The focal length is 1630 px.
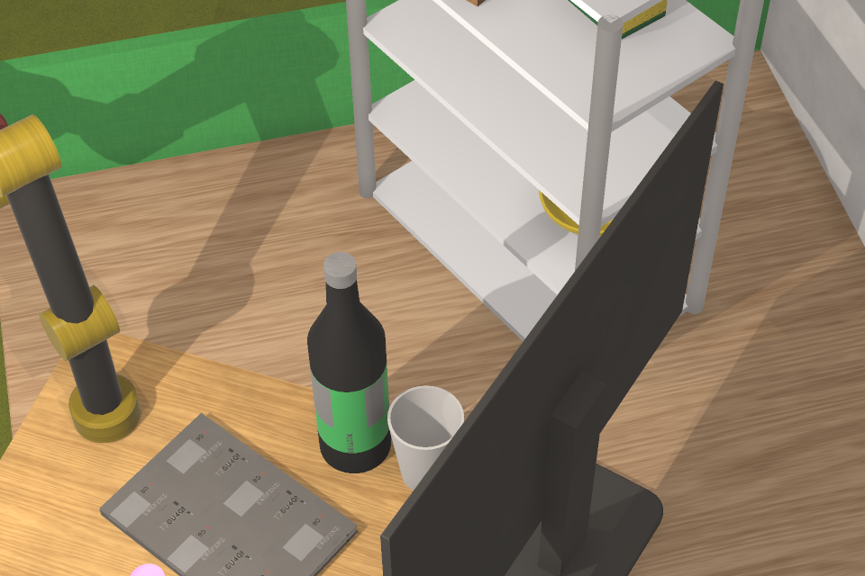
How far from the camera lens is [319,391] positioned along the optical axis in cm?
161.0

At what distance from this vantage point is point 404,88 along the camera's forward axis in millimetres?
1858

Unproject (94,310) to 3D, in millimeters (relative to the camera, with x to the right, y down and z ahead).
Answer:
(-332, 23, 1601)

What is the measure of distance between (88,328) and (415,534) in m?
0.519

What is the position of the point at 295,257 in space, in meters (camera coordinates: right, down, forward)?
(-0.159, -0.035, 1.887)

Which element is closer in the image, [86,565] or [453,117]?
[86,565]

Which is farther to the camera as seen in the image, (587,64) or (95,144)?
(95,144)

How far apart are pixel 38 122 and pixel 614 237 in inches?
20.75

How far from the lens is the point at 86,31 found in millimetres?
3225

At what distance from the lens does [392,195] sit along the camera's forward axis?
1.933m

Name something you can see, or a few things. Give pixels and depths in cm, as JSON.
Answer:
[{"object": "cup", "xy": [422, 428], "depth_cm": 169.2}]

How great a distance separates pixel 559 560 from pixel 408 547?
405 mm

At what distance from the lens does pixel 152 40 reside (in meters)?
1.851

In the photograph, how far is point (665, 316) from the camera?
5.425ft

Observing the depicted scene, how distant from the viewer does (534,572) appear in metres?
1.621

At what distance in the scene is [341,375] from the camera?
5.140 ft

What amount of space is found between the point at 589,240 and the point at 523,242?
17.1cm

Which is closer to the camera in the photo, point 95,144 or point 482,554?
point 482,554
